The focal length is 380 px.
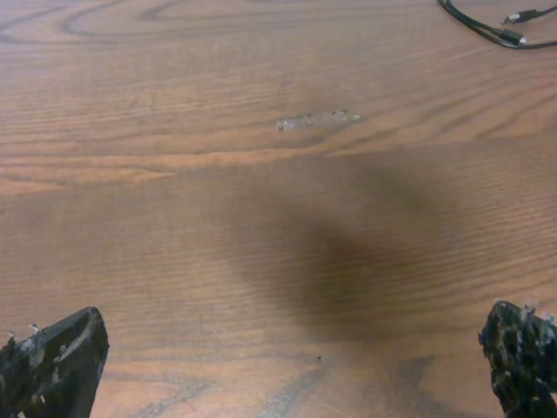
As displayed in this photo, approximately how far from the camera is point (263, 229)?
32.2cm

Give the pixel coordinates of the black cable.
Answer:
(548,43)

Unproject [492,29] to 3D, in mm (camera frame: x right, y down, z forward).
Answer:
(240, -201, 411)

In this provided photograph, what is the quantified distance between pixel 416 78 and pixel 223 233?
257 mm

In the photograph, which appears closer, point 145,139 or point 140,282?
point 140,282

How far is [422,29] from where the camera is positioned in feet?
1.39

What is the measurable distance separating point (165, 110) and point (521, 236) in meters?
0.35

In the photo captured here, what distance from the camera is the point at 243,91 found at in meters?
0.40

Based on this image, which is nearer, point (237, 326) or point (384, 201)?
point (237, 326)

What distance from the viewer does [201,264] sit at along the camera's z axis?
31.1cm

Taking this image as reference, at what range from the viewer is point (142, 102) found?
1.314 ft

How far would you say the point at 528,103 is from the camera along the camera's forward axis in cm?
36.4

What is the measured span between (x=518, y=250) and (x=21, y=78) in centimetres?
53.6

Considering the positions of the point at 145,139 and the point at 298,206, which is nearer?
the point at 298,206

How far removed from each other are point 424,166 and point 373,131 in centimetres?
5.9

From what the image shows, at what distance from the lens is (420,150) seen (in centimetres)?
34.7

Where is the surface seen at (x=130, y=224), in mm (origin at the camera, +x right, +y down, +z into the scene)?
(-130, 14, 333)

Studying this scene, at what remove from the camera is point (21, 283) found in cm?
31.5
